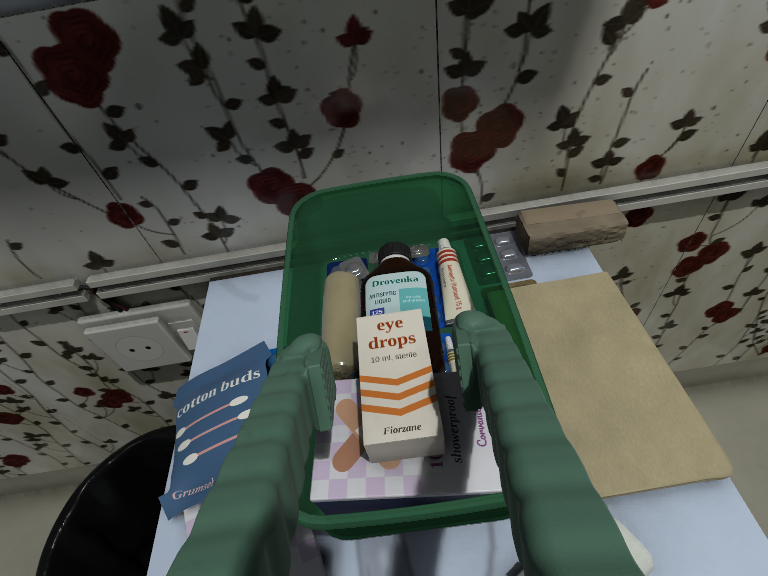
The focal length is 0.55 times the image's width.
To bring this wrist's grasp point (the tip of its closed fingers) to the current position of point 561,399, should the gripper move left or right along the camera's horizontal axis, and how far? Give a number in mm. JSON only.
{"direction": "right", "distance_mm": 118}

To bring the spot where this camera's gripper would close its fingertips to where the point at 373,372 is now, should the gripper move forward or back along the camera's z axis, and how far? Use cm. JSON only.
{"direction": "forward", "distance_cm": 3.4}

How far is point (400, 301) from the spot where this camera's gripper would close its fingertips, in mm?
108

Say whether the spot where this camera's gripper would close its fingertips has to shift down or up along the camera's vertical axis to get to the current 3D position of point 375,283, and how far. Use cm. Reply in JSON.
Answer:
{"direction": "up", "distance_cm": 4.3}

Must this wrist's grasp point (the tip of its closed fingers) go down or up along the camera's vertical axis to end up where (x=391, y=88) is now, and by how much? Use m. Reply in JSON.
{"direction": "up", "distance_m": 0.190}

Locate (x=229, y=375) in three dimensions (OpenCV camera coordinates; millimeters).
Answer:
(-120, 68, 338)

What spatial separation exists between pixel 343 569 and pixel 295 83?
327 millimetres

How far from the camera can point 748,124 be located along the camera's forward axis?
388mm

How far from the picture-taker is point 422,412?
0.24 m

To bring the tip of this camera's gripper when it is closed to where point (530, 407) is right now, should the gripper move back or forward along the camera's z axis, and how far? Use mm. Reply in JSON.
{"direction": "back", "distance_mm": 99}

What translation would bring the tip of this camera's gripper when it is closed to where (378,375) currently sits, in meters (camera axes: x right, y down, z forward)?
(-0.008, 0.014, 0.033)

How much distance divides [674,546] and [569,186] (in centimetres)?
29.9

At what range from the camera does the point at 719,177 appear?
415mm

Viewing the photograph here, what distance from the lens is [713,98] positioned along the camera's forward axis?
36.5 centimetres

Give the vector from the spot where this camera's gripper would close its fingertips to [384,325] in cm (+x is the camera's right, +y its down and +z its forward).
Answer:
(-0.5, -1.5, 5.6)

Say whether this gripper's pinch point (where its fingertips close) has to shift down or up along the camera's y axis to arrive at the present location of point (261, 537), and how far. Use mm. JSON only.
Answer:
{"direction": "down", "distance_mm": 17}

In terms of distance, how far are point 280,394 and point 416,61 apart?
0.26m

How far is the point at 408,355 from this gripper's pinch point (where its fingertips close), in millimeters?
40

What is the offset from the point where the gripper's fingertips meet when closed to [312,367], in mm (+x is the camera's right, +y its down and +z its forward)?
(-37, -4, -36)

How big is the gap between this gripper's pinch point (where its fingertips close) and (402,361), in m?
0.04
